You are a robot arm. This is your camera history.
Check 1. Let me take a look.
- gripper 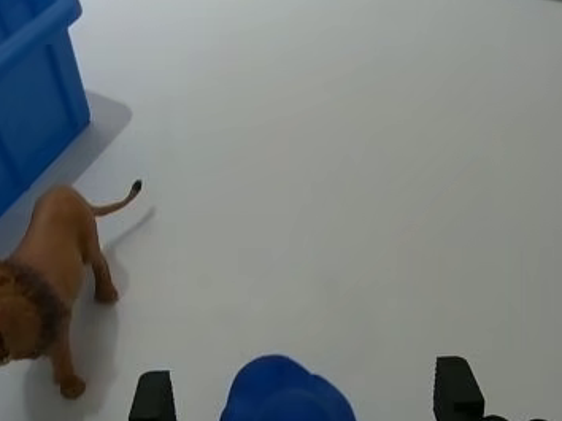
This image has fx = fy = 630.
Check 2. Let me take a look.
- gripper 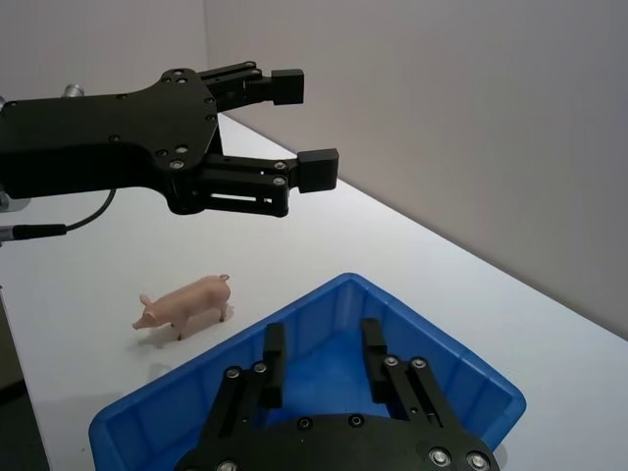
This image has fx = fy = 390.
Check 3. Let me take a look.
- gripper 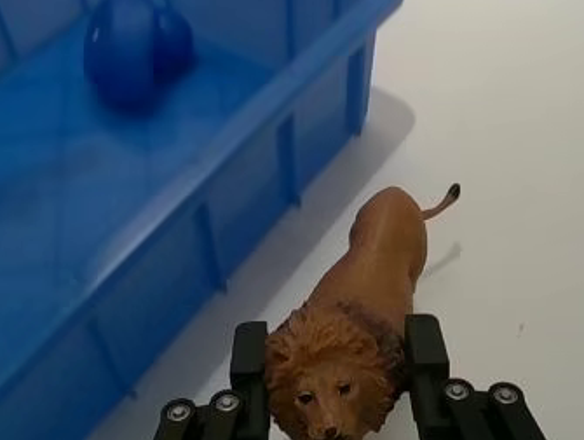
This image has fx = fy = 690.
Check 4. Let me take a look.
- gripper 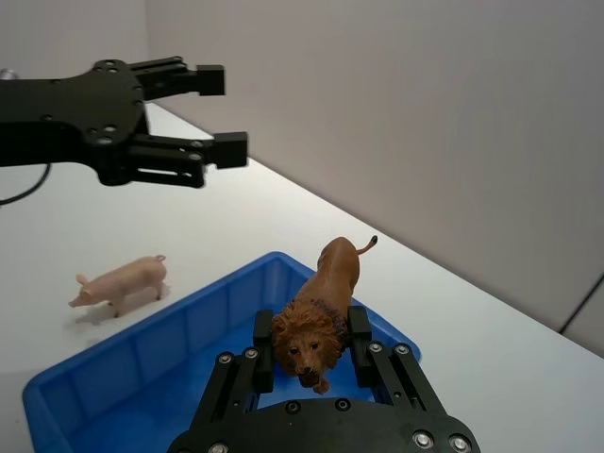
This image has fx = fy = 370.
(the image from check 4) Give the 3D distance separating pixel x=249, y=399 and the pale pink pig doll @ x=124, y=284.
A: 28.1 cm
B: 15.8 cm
A

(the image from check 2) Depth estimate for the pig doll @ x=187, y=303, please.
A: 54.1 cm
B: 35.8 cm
B

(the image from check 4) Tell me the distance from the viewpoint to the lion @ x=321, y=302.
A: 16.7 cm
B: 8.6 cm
A

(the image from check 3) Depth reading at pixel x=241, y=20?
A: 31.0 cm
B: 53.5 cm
A

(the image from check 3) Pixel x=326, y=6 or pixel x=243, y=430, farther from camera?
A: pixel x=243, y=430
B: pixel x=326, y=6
B

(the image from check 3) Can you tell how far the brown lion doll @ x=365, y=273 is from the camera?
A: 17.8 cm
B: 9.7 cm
A

